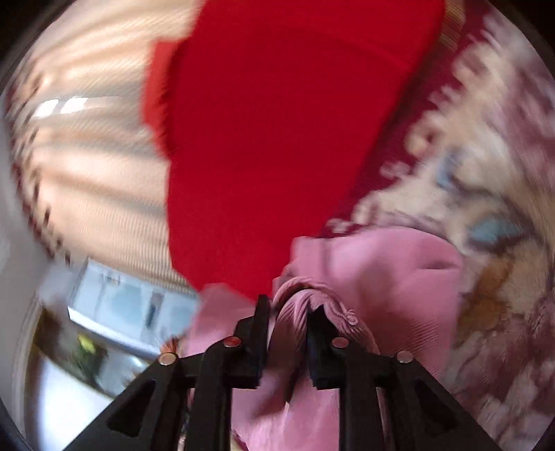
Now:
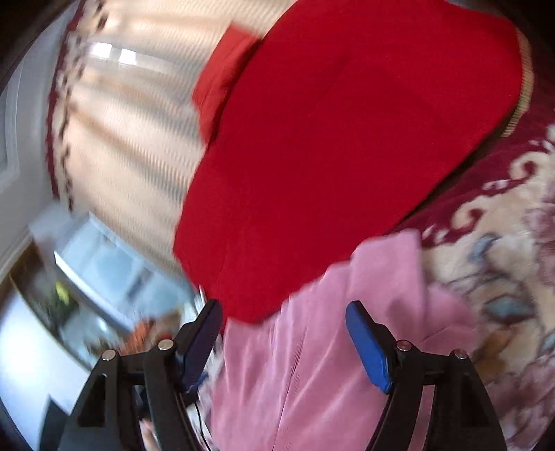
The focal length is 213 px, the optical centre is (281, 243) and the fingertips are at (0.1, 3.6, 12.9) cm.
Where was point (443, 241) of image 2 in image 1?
[405, 175]
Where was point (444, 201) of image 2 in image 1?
[398, 134]
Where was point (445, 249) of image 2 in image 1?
[409, 184]
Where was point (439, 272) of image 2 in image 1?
[408, 210]
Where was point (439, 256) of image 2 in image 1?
[404, 193]
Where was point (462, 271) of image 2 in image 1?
[432, 201]
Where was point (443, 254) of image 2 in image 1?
[408, 190]
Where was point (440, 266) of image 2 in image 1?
[407, 203]
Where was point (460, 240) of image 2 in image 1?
[422, 169]
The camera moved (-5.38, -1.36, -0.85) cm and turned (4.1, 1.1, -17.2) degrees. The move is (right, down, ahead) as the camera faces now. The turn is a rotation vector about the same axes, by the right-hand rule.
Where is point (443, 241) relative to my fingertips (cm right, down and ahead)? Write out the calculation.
Same point in image 1: (405, 175)
Lens distortion: too large to triangulate
Depth by eye ≈ 19.3 cm
Right of the camera ≈ 18.7 cm
Down from the camera ≈ -0.3 cm
Offset = (right, down, depth) - fingertips = (18.7, -0.3, 19.3) - (0.1, 3.6, 12.9) = (18.6, -3.9, 6.4) cm
Is that point where the fingertips would close? no
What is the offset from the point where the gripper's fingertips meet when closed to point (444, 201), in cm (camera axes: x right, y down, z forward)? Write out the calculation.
Same point in image 1: (398, 134)
Lens distortion: too large to triangulate
Depth by eye ≈ 22.2 cm
Right of the camera ≈ 22.2 cm
Down from the camera ≈ -5.7 cm
Offset = (right, down, depth) - fingertips = (22.2, -5.7, 22.2) - (0.1, 3.6, 12.9) = (22.1, -9.3, 9.3) cm
Is that point where the fingertips would close? no
